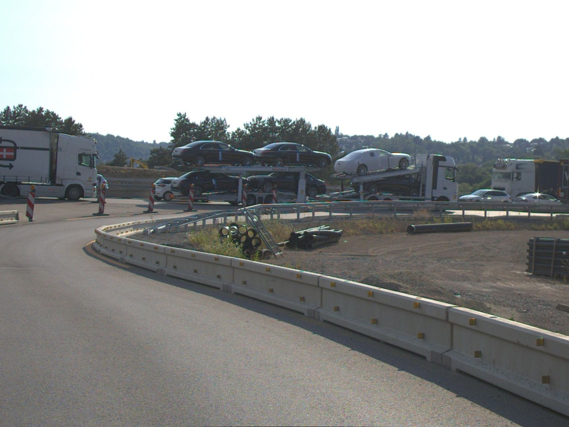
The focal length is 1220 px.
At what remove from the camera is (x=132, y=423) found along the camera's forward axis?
26.1ft

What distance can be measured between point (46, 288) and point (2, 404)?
978 centimetres

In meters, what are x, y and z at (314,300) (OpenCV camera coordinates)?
(0.36, 1.05, 14.82)

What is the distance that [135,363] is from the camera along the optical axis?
1065cm

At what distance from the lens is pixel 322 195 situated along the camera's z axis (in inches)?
3030

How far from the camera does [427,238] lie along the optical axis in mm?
61230

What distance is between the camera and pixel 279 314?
14.9 meters

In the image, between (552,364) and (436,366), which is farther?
(436,366)

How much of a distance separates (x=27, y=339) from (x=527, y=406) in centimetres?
572

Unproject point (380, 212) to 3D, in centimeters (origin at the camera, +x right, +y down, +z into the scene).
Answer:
(518, -6, 6550)

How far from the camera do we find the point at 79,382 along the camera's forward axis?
9.59 m

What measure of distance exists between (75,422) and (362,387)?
2.45 metres

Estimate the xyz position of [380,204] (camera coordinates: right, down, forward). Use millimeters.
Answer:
(5441, -488, 68997)

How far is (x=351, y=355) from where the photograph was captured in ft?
37.0

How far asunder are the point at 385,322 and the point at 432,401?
3218mm

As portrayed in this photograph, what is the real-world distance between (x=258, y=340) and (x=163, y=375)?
2567mm

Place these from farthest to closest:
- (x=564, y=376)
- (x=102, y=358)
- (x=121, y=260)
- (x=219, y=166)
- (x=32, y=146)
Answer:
(x=219, y=166)
(x=32, y=146)
(x=121, y=260)
(x=102, y=358)
(x=564, y=376)

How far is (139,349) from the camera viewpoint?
1154 centimetres

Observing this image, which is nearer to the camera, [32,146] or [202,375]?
[202,375]

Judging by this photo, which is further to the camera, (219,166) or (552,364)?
(219,166)

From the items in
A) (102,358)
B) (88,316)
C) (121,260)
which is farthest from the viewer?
(121,260)

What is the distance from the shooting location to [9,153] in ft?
222

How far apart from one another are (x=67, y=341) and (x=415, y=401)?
462cm
